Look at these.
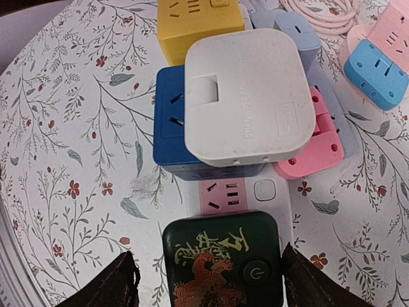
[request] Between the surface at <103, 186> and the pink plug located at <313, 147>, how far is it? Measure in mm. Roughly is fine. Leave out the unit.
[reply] 193
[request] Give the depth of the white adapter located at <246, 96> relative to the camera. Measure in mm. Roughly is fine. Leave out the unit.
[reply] 88
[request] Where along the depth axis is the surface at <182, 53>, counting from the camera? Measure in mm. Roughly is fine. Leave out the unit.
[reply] 139
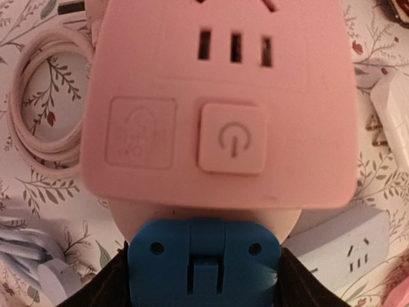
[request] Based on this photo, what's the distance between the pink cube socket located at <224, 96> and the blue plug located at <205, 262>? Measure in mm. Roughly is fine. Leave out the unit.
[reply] 57
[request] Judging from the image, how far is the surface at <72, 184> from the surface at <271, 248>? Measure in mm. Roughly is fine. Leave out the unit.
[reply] 129
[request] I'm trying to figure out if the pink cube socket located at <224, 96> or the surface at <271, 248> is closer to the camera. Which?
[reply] pink cube socket located at <224, 96>
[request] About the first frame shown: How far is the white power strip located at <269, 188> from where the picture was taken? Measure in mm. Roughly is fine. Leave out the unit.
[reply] 153
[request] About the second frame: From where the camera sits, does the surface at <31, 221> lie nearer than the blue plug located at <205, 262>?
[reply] no
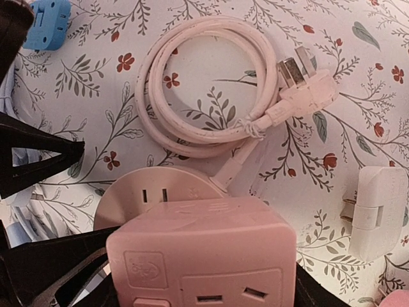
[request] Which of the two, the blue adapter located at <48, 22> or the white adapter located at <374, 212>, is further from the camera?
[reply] blue adapter
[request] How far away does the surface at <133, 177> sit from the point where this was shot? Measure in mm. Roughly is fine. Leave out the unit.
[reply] 124
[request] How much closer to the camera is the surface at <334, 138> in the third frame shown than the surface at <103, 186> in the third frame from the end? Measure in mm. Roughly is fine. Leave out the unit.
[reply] 65
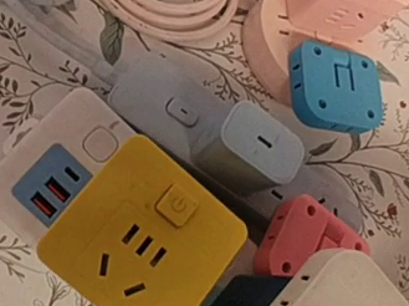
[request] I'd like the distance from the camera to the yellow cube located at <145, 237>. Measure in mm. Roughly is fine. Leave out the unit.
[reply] 146
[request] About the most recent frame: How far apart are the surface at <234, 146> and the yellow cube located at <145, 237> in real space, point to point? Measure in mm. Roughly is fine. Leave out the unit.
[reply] 65
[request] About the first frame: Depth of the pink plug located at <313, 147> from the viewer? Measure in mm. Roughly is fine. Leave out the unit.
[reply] 141
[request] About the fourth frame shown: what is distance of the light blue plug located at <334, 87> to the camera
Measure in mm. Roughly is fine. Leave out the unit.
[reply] 253
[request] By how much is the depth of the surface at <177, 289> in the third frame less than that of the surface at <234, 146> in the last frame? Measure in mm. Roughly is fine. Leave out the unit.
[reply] 133
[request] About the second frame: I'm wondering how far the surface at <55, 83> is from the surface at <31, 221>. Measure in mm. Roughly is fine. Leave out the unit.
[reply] 111
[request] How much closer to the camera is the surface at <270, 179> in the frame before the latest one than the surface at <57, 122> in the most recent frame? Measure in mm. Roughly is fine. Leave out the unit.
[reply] 61
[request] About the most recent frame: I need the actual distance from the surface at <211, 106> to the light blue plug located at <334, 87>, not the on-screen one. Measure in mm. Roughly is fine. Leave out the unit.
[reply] 80
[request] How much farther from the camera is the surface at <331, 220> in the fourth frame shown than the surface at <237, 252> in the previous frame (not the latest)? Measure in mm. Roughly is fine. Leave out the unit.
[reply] 173
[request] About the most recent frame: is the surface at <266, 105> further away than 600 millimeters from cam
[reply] no
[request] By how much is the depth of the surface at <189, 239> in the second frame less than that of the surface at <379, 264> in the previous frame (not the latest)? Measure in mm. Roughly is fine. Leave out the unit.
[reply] 58
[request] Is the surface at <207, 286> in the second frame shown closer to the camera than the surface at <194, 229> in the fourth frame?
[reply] yes
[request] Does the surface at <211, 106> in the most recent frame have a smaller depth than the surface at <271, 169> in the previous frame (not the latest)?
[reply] no
